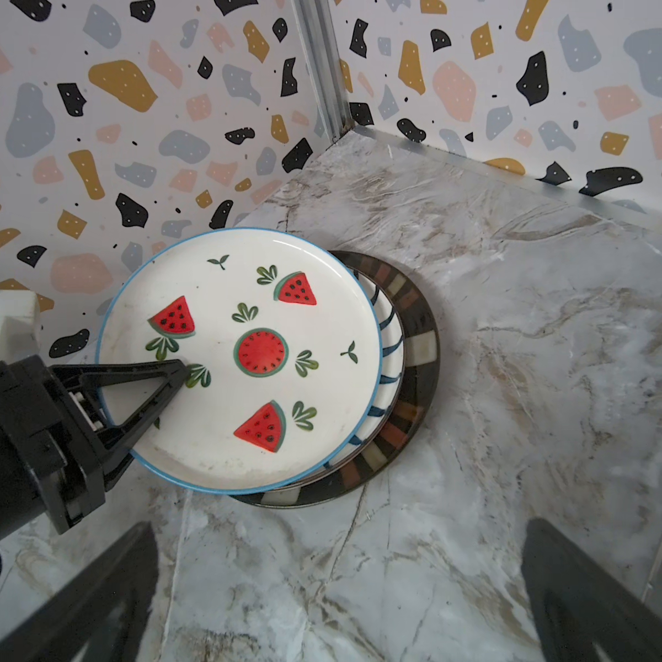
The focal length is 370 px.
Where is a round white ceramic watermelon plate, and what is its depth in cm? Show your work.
Location: (255, 354)
Edge pixels: (195, 237), (294, 480)
Size in the image = √((294 − 195)² + (480 − 237)²) = 262 px
Physical size ≈ 20.2 cm
Depth = focal length × physical size ÷ size in the image = 370 × 20.2 ÷ 262 = 28.5 cm
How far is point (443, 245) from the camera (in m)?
0.375
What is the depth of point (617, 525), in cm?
21.9
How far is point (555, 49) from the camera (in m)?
0.330
